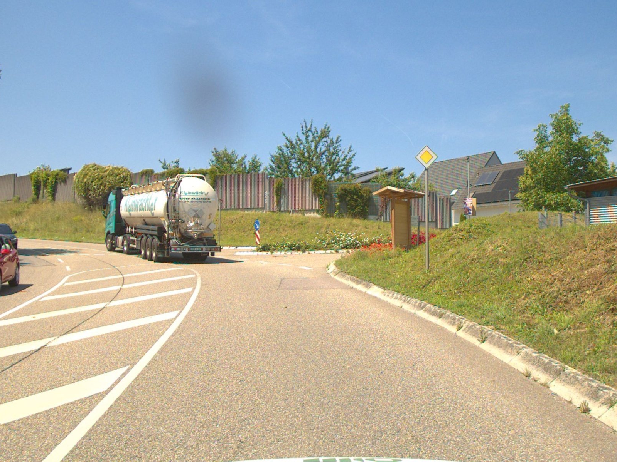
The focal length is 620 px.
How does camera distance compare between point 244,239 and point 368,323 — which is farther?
point 244,239

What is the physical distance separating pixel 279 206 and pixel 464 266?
40354 millimetres

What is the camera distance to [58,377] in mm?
6492

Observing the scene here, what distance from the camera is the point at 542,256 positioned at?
1103 cm

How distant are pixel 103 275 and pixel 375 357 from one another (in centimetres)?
1617

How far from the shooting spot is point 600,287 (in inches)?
327

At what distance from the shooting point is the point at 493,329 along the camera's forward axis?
822cm

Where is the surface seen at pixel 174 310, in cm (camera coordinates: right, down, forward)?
(-251, 143, 1178)

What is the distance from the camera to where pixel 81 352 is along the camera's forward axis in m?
7.96

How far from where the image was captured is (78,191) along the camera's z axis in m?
66.5

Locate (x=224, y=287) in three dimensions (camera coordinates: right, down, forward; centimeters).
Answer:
(-221, 141, 1643)

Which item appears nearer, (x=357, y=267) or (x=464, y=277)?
(x=464, y=277)

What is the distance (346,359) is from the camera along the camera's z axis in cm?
737

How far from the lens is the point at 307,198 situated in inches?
2066

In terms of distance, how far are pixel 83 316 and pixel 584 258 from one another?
8.49m

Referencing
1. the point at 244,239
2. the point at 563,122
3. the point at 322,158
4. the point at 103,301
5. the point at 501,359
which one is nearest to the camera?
the point at 501,359

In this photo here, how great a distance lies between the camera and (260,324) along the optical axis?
32.8 feet

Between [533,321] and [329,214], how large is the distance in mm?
43985

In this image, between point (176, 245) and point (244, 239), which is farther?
point (244, 239)

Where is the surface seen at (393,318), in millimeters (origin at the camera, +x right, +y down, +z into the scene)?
(1404, 1391, 10315)

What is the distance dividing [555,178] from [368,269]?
1988 cm

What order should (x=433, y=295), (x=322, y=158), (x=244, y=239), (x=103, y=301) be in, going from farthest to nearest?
1. (x=322, y=158)
2. (x=244, y=239)
3. (x=103, y=301)
4. (x=433, y=295)

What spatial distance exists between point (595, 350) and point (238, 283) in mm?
12103
